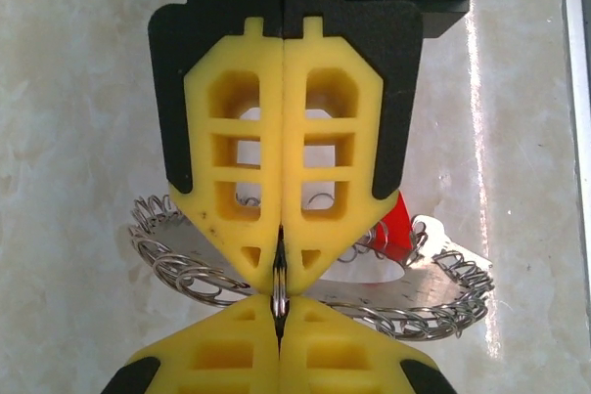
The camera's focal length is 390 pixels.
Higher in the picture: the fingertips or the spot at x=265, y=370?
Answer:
In the picture, the fingertips appear higher than the spot at x=265, y=370.
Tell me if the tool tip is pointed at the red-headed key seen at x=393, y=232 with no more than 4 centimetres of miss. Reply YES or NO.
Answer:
NO.
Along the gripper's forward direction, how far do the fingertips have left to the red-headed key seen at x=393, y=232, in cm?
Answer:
The red-headed key seen at x=393, y=232: 12.6 centimetres.
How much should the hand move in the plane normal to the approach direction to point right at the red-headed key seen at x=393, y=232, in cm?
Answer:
It's 6.9 centimetres right and 5.9 centimetres down in the gripper's frame.
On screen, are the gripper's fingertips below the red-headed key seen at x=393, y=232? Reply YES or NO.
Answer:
YES.
